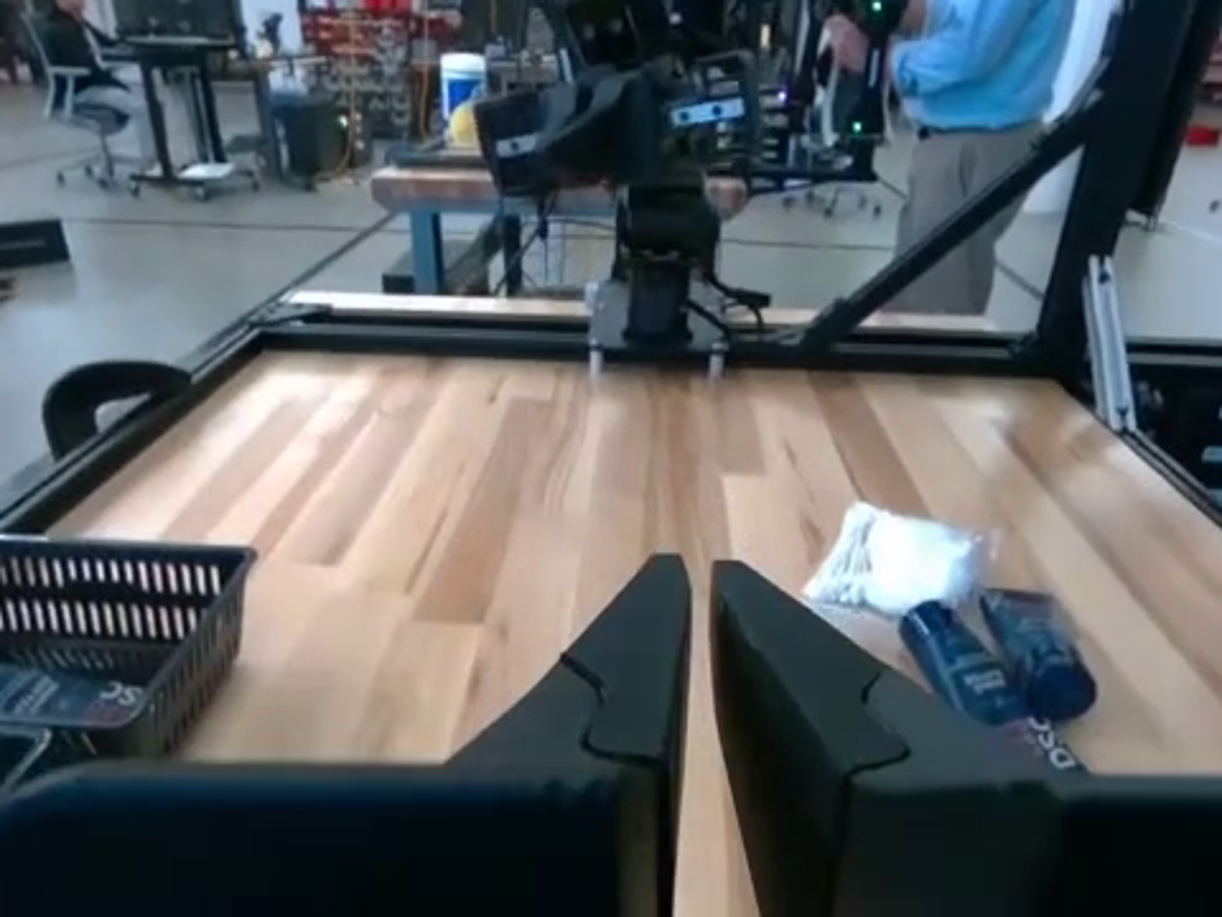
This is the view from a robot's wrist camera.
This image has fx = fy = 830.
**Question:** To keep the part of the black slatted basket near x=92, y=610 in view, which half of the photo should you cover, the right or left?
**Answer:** Right.

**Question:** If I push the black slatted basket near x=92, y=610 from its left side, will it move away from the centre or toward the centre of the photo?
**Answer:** Toward the centre.

